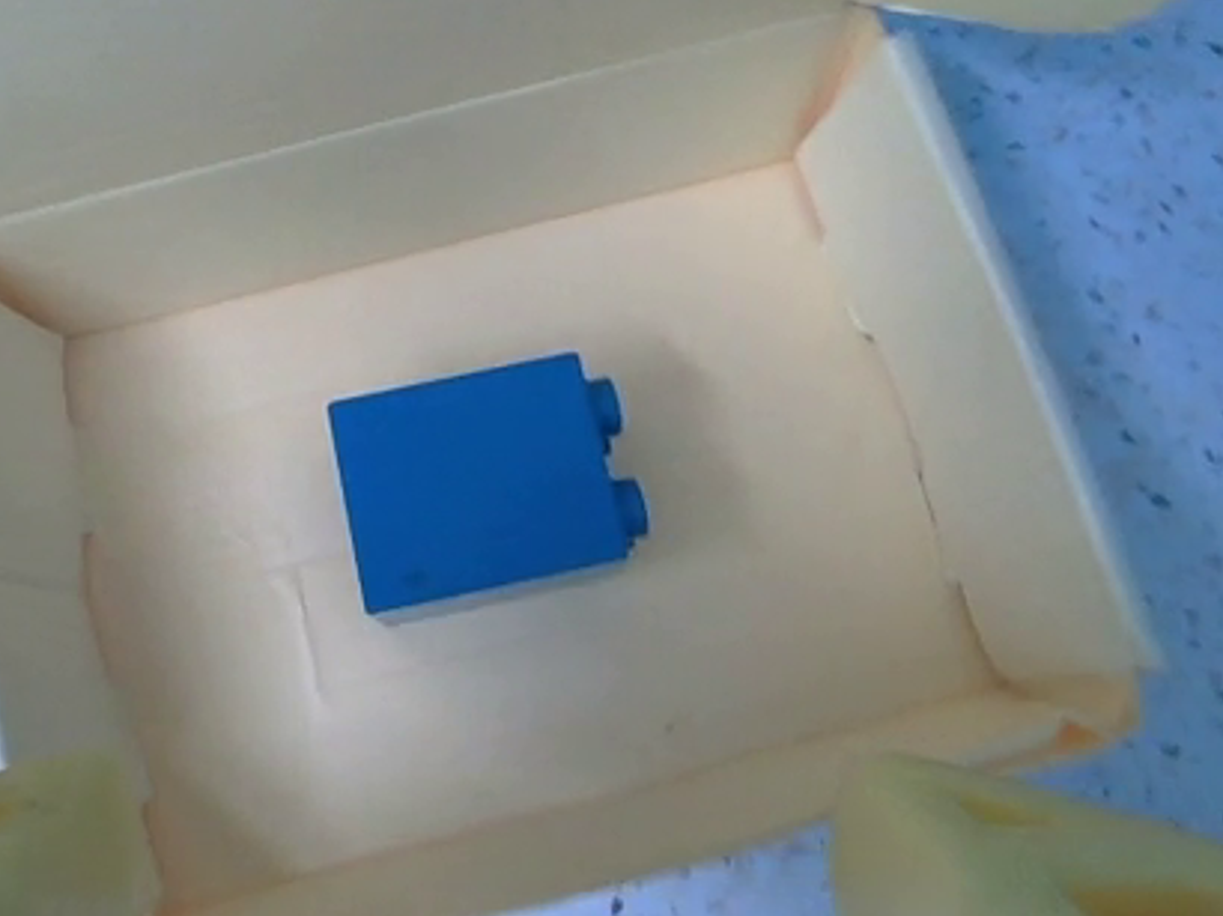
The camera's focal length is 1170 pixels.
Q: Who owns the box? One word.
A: Unknown
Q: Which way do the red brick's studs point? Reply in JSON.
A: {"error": "there is no red brick; the brick is blue", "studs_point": "right"}
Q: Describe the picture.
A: A blue toy brick lies on its side in an open, cream-coloured box on a pale speckled surface, with yellowish gripper fingers at the bottom corners.
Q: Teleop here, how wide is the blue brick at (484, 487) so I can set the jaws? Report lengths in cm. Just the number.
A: 4.0
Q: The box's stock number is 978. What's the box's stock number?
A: It's 978.
